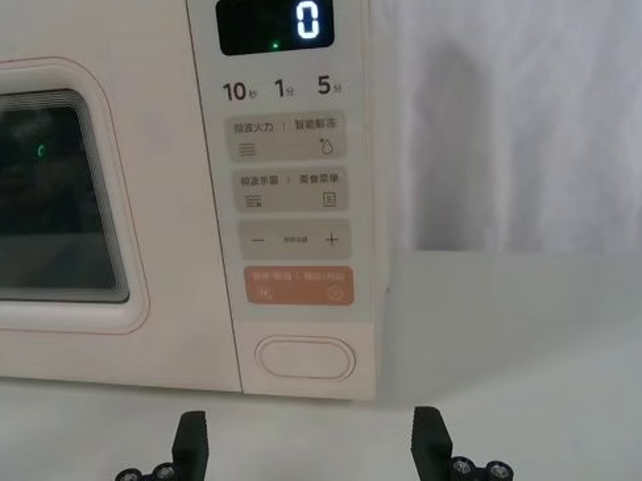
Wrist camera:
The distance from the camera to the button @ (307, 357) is 29 centimeters.
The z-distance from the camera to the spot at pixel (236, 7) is 23 centimeters.
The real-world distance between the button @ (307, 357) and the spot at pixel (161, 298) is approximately 9 centimeters.
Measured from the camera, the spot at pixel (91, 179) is 28 centimeters away.
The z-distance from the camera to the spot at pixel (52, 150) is 27 centimeters.
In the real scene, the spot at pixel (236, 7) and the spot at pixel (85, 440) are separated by 25 centimeters, point to point.
